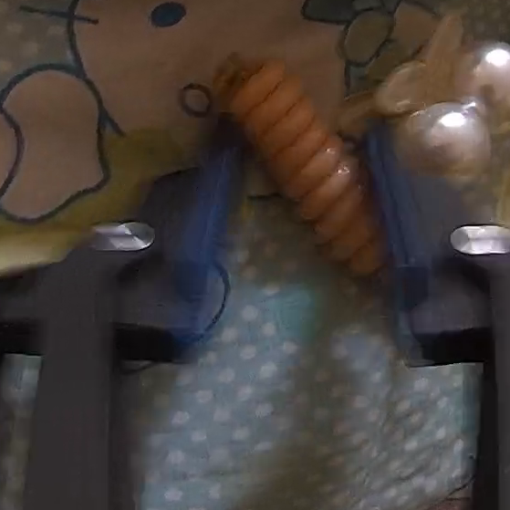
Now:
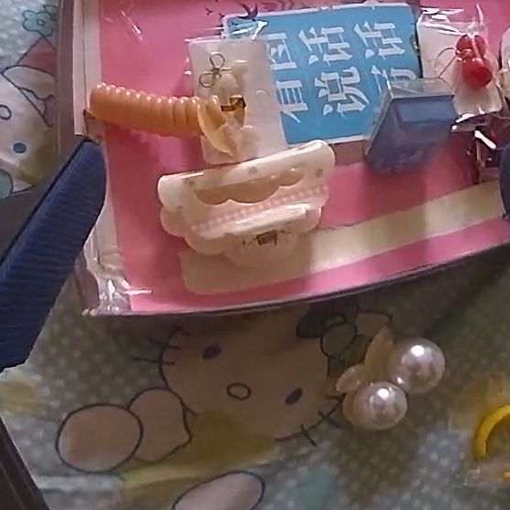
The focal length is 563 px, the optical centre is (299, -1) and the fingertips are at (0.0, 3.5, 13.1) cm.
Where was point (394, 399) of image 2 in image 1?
[471, 130]
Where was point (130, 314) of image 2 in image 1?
out of view
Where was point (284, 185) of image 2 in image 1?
out of view
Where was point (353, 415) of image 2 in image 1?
[404, 150]
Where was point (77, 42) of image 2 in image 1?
out of view
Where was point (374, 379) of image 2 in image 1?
[433, 97]
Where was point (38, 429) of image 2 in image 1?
out of view
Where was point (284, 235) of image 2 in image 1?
out of view
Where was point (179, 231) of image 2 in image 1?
out of view
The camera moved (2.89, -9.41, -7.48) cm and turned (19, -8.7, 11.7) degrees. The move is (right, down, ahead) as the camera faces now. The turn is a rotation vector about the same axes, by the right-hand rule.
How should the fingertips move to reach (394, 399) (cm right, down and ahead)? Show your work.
Same point in image 1: (471, 130)
Lens distortion: noticeable, but triangulation still works here
Without the rotation = (471, 130) rotated by (-19, 8.7, -11.7) degrees = (653, 310)
Shift in x = 653 − 394 = 259 px
Pixels from centre = 653 − 299 = 354 px
Depth = (focal length × move right − pixels from centre × move ahead) / shift = (563 × 2.89 − 354 × (-7.48)) / 259 = (1627.07 − (-2647.92)) / 259 = 4274.99 / 259 = 16.5 cm
Right of the camera ≈ 3.5 cm
Down from the camera ≈ 14.5 cm
From the fingertips = (right, down, depth) − fingertips = (3.5, 14.5, 16.5) − (0.0, 3.5, 13.1) = (3.5, 11.0, 3.4) cm
Would the fingertips close on that exact spot? no
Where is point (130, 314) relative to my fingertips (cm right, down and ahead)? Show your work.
Same point in image 1: out of view, so can't triangulate
Estimated depth ≈ 16.6 cm
Right of the camera ≈ -5.9 cm
Down from the camera ≈ 10.9 cm
From the fingertips = (right, down, depth) − fingertips = (-5.9, 10.9, 16.6) − (0.0, 3.5, 13.1) = (-5.9, 7.4, 3.5) cm
Would the fingertips close on that exact spot? no
